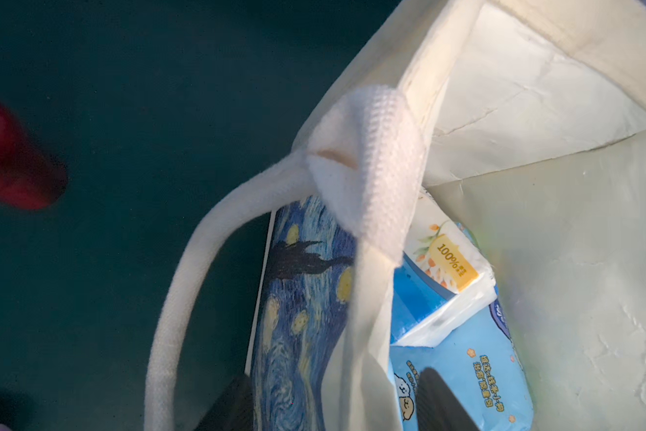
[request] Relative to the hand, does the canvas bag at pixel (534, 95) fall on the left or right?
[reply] right
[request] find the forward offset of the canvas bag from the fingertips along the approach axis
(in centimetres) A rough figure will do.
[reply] about 10 centimeters
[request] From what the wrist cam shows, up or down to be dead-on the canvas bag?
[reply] up
